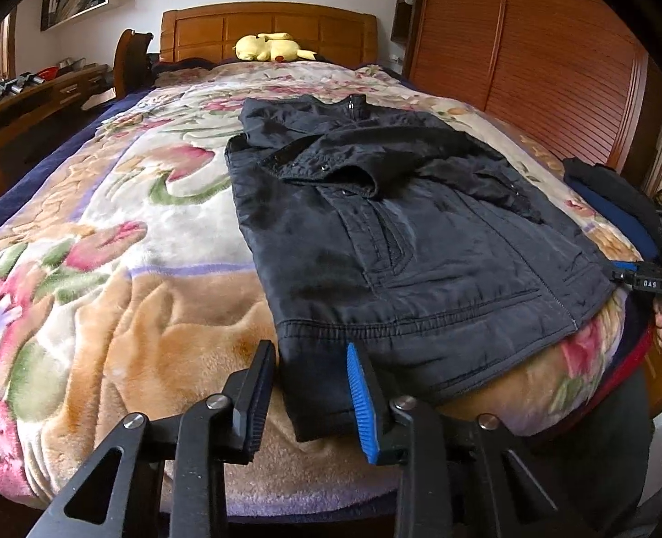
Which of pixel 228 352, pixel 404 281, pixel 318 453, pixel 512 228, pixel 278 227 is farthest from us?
pixel 512 228

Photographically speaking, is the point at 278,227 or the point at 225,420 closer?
the point at 225,420

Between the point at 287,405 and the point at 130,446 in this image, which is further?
the point at 287,405

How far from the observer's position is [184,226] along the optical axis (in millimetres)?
221

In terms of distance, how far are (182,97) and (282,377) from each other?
0.952 m

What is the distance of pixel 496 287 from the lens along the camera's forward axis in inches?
7.21

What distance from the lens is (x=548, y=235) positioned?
0.940 feet

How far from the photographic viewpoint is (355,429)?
0.102 meters

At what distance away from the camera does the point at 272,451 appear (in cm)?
9.7

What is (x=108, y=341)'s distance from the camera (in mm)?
110

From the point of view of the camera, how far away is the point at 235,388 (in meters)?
0.083

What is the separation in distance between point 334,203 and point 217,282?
12.3 centimetres

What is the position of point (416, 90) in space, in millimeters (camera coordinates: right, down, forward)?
(479, -968, 1261)

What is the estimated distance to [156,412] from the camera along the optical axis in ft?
0.302

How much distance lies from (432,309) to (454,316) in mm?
16

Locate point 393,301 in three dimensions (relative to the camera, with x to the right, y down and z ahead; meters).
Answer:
(0.035, 0.018, 0.156)

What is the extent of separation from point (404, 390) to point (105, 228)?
283 mm
